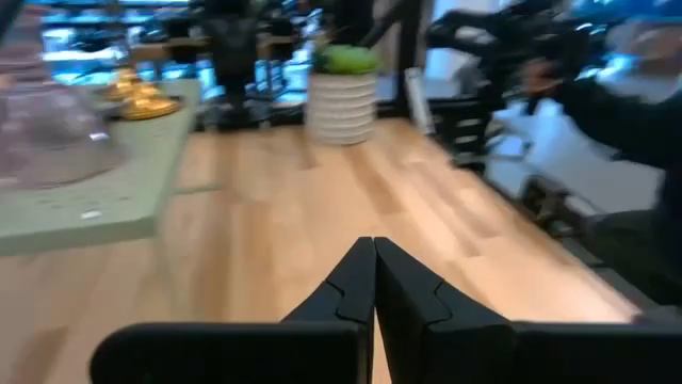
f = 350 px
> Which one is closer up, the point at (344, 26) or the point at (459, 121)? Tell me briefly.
The point at (344, 26) is closer to the camera.
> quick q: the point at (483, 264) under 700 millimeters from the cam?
yes
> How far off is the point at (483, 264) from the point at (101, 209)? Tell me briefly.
My estimate is 345 millimeters.
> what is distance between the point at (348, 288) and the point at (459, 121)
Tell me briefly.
They're about 833 millimeters apart.
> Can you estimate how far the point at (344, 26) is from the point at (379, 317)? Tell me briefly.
About 698 millimeters, straight-line.
